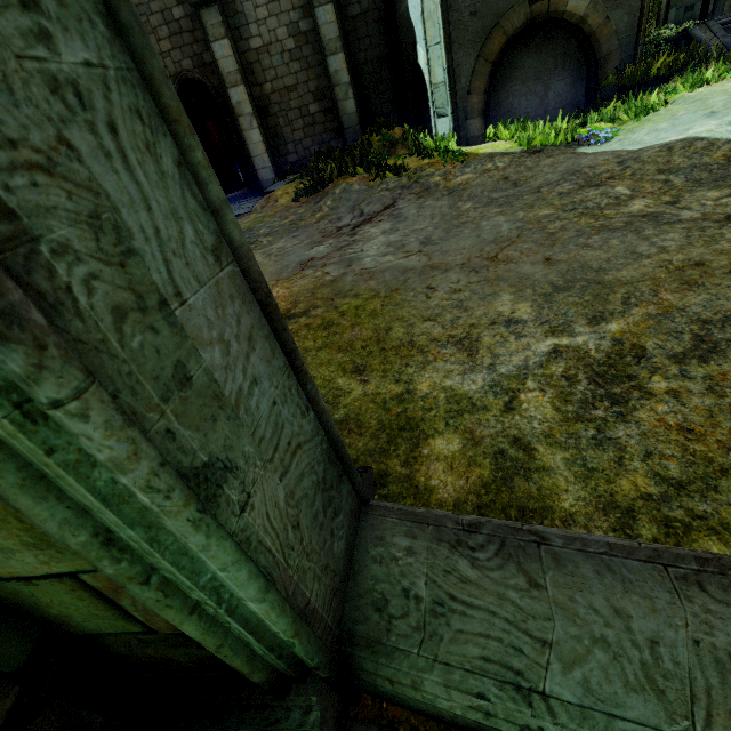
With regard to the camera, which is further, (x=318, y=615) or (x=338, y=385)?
(x=338, y=385)

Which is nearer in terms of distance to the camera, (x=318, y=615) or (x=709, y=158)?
(x=318, y=615)

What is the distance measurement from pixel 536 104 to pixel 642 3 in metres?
2.49

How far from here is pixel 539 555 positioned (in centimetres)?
147

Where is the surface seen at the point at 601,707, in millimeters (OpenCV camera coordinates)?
(708, 1026, 1097)

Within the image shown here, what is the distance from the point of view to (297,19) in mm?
11320

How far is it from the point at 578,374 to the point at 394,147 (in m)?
10.0

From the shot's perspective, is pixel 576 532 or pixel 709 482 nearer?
pixel 576 532

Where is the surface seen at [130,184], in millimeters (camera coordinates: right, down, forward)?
(-454, -350, 707)

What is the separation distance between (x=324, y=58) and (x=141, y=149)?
13.8 m

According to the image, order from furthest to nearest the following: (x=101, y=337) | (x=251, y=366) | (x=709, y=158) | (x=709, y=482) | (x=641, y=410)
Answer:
(x=709, y=158)
(x=641, y=410)
(x=709, y=482)
(x=251, y=366)
(x=101, y=337)

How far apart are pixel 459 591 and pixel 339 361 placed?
2261mm

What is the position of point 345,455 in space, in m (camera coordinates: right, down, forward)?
(-0.09, 0.39, 1.61)

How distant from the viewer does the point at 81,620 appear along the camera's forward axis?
3.65 feet

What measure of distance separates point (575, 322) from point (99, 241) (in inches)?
128

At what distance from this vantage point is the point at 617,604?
128 centimetres

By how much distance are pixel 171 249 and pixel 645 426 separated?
2.56 metres

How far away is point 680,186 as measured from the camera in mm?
4484

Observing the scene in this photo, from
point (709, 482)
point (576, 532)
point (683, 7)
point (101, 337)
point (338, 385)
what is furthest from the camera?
point (683, 7)

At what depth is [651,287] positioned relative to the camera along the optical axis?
3.06 m

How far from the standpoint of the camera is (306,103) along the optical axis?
1238cm

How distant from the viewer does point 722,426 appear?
2.04 m

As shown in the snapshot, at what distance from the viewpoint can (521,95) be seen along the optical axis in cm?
895
